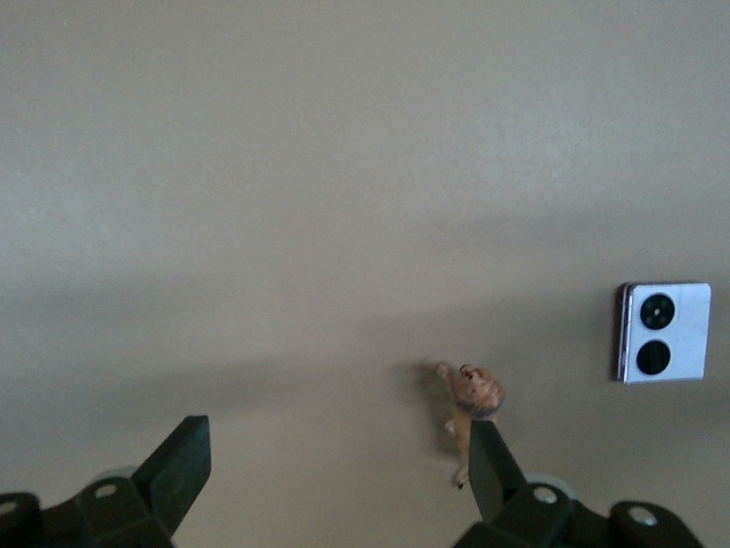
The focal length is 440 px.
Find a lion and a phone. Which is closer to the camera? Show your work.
Lion: pixel (472, 402), depth ≈ 30.0 cm
Phone: pixel (664, 333), depth ≈ 36.4 cm
Compare the depths: 30.0 < 36.4
Closer: lion
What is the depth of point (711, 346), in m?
0.389
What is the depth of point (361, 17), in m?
0.323
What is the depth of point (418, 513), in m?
0.382
